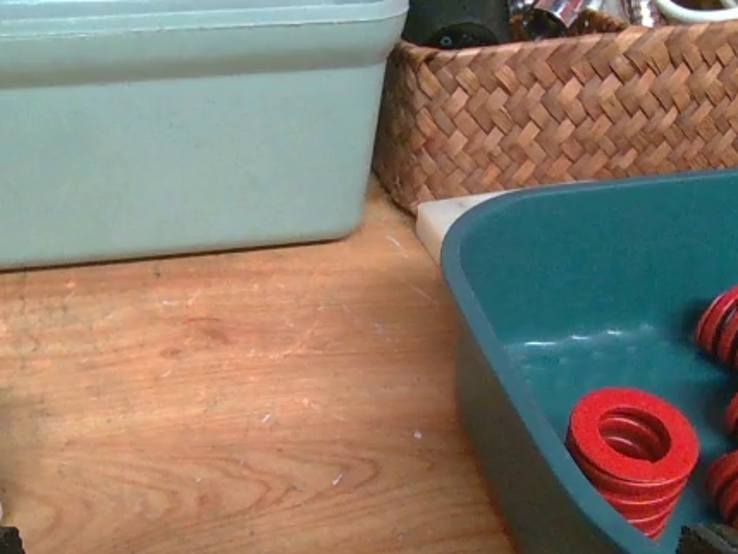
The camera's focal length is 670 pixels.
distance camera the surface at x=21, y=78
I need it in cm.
~24.1 cm
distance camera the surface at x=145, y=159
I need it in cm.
~27.3 cm
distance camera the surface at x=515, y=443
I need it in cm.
~16.3 cm
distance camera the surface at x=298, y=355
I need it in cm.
~26.1 cm
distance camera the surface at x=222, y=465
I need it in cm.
~21.5 cm
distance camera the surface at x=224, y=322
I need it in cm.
~27.7 cm
